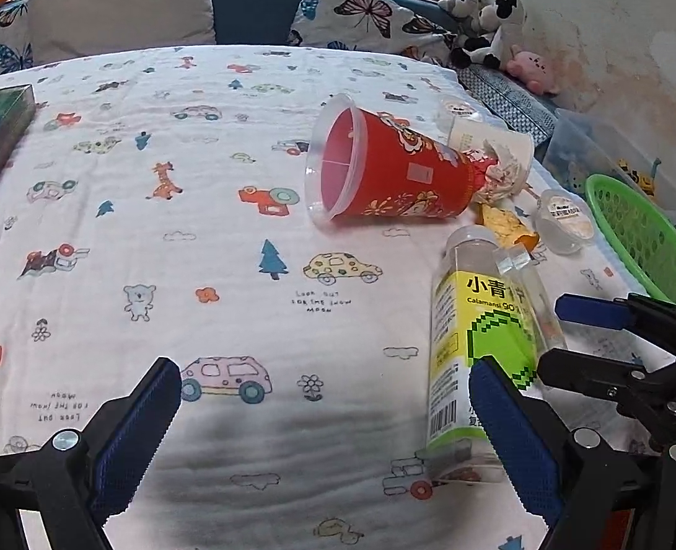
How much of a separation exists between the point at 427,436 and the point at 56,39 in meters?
1.278

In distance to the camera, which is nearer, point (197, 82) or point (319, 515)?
point (319, 515)

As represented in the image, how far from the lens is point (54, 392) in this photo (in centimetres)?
15.3

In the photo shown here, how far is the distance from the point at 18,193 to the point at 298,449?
301mm

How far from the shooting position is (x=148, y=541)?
0.407 ft

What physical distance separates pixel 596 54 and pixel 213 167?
132.8cm

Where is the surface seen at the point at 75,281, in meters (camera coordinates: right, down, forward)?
(-0.164, 0.006, 0.200)

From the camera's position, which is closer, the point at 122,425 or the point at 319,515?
the point at 122,425

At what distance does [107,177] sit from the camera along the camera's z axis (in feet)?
0.872

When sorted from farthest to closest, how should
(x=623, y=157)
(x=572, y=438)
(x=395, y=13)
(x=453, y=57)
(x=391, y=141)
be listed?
(x=453, y=57)
(x=395, y=13)
(x=623, y=157)
(x=391, y=141)
(x=572, y=438)

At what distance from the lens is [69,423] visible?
146mm

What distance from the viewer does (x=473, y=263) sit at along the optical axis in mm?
221

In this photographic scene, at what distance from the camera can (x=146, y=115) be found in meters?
0.332

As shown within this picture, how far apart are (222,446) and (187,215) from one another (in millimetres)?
163

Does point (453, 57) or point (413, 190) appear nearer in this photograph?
point (413, 190)

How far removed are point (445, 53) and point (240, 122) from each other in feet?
3.947

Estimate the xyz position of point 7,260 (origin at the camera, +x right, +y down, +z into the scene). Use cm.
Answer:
(-23.1, -0.7, 19.4)

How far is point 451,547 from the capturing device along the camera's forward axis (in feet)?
0.489

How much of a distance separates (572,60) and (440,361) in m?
1.385

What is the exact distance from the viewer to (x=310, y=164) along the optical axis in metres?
0.318

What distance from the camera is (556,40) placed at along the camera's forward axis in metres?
1.042

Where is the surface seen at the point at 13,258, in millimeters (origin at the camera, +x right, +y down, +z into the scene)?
(-227, -9, 196)

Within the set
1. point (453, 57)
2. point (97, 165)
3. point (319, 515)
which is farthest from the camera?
point (453, 57)
